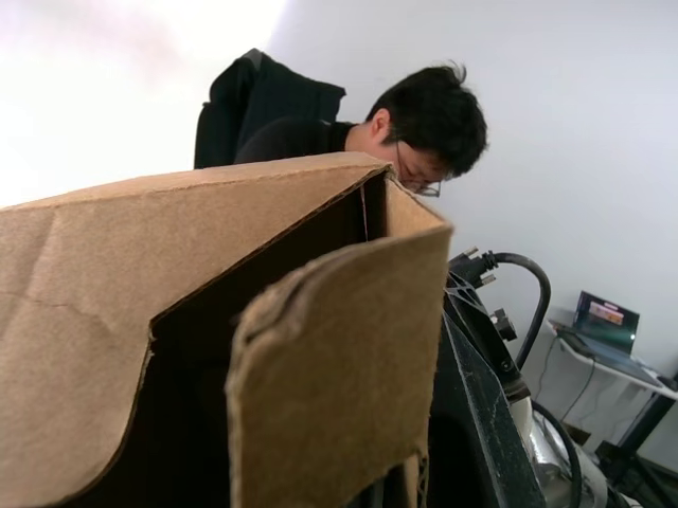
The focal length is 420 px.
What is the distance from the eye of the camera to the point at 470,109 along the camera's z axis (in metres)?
0.802

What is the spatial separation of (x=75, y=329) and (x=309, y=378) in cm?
3.5

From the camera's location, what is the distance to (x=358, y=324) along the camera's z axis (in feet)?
0.186

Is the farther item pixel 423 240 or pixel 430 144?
pixel 430 144

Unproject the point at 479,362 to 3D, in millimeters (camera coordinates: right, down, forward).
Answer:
(24, 19, 72)

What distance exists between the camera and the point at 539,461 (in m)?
0.257

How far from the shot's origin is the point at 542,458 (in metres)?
0.257

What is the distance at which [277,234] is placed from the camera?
6.1cm

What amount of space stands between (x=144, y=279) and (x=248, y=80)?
4.042 feet

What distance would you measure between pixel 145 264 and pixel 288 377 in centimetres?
2.4

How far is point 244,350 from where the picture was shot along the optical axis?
45 mm

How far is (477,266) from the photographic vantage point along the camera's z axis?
8.95 inches

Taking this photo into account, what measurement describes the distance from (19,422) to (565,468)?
0.973ft

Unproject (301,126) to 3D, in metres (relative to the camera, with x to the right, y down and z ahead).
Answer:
(-0.078, -0.263, 0.869)

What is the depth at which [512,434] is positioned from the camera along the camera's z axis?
0.063 m

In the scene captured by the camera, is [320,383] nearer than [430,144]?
Yes

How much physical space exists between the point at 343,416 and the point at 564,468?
0.271 m

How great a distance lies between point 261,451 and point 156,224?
3.2 centimetres

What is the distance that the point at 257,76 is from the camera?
3.815 feet

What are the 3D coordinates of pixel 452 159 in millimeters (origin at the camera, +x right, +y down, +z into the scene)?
(224, -184, 817)

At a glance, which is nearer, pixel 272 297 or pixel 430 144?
pixel 272 297
